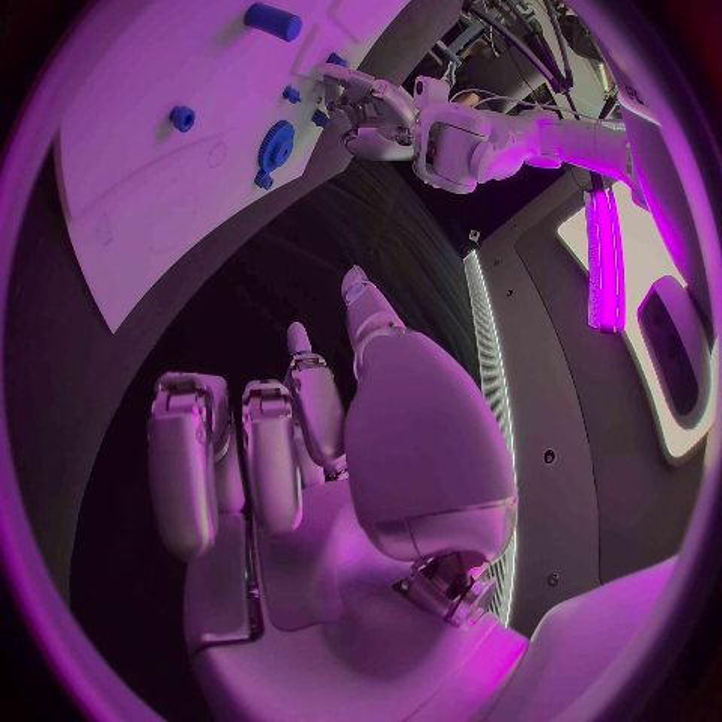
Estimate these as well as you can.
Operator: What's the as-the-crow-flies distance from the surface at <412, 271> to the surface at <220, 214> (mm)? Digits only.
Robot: 1499
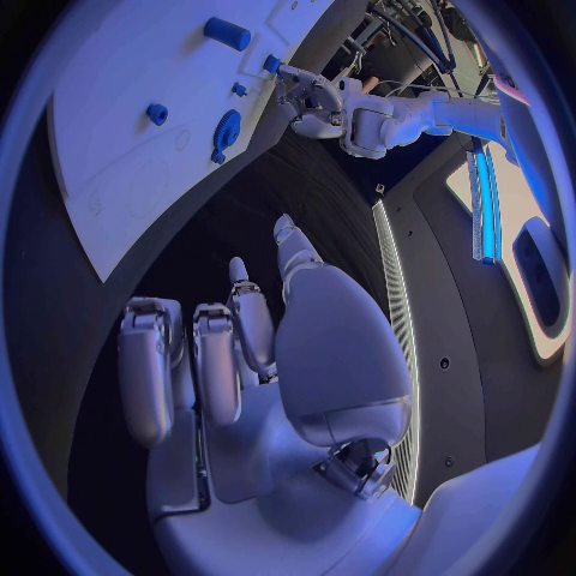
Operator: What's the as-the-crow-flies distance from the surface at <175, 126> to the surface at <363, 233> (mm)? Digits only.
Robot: 2154
